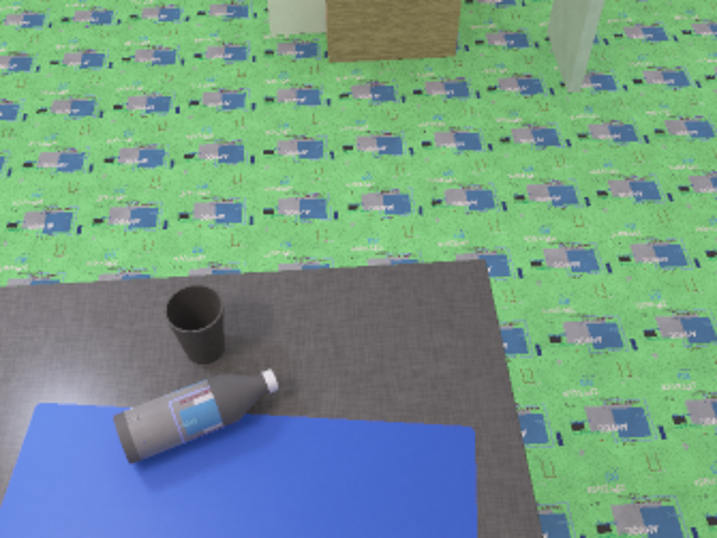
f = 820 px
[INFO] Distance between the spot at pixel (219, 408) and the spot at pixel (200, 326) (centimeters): 17
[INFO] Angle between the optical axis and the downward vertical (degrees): 38
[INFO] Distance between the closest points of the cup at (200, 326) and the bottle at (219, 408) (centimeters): 4
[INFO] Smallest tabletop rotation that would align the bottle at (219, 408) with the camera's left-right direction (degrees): 25
